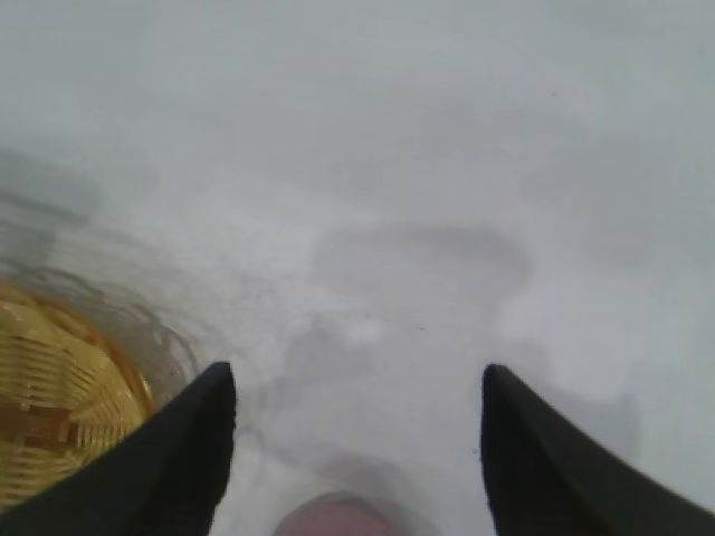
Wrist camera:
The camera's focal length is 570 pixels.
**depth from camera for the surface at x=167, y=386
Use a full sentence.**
From the viewpoint of this photo, the surface at x=167, y=386 is 232 millimeters away.

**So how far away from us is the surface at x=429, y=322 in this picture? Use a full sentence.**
From the lens, the surface at x=429, y=322 is about 222 millimeters away.

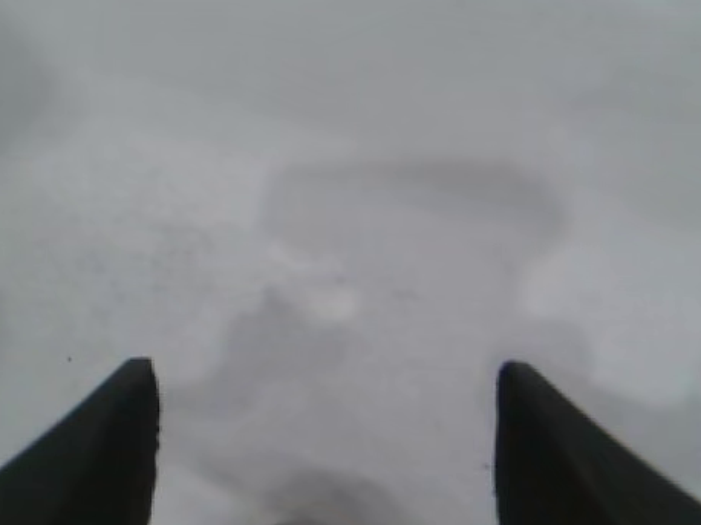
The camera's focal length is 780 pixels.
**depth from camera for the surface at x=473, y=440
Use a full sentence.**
From the viewpoint of this photo, the surface at x=473, y=440 is 219 millimeters away.

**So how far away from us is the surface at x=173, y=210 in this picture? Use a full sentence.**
From the lens, the surface at x=173, y=210 is about 230 millimeters away.

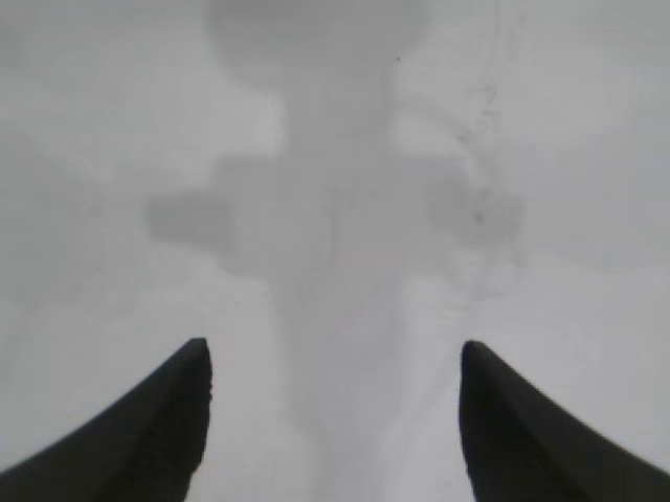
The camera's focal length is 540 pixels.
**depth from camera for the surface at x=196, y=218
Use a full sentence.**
From the viewpoint of this photo, the surface at x=196, y=218 is 239 millimeters away.

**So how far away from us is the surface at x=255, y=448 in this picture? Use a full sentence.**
From the lens, the surface at x=255, y=448 is about 309 millimeters away.

